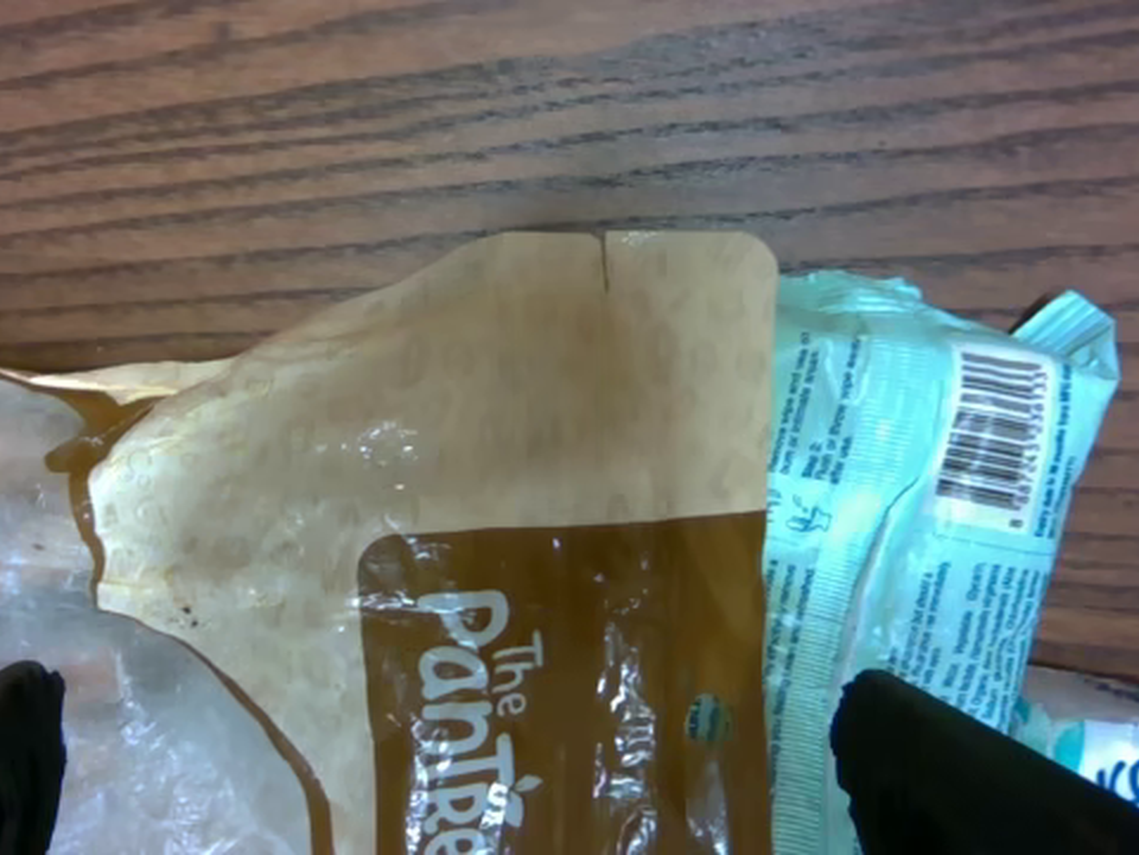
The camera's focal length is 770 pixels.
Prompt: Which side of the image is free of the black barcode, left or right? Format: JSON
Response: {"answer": "left"}

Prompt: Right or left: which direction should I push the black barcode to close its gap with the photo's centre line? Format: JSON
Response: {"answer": "left"}

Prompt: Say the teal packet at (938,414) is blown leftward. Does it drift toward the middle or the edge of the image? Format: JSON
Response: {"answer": "the middle"}

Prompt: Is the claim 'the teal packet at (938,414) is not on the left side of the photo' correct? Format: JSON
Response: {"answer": "yes"}

